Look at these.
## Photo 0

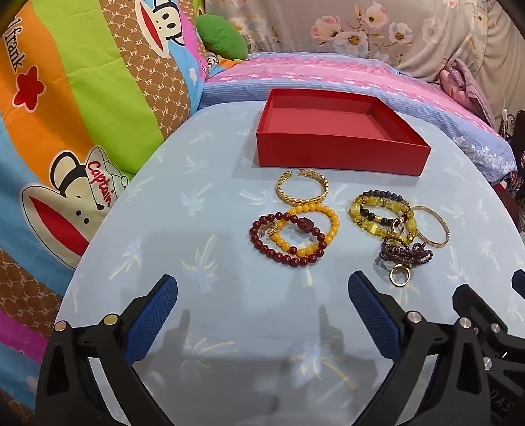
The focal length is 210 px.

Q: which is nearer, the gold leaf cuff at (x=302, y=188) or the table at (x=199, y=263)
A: The table
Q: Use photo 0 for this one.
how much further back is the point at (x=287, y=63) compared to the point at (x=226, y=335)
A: 62.3 centimetres
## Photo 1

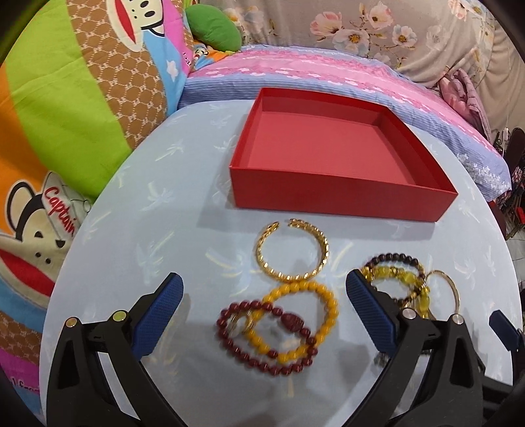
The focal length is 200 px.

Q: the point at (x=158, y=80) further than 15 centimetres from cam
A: Yes
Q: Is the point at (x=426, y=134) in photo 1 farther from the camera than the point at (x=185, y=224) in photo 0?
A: Yes
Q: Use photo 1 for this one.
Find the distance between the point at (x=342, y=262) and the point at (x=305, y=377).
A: 9.9 centimetres
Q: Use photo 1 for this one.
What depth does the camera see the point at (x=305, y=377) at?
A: 10.3 centimetres
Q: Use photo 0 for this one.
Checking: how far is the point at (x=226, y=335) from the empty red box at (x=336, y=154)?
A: 23.2 centimetres
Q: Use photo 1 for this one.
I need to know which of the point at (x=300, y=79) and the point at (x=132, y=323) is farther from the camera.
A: The point at (x=300, y=79)
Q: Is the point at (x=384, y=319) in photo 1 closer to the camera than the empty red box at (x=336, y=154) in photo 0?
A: Yes
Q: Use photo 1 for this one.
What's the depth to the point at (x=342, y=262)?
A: 15.9 centimetres
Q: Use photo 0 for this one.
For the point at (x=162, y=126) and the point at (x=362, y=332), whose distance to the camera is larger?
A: The point at (x=162, y=126)
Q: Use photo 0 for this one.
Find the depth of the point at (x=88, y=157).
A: 24.4 centimetres
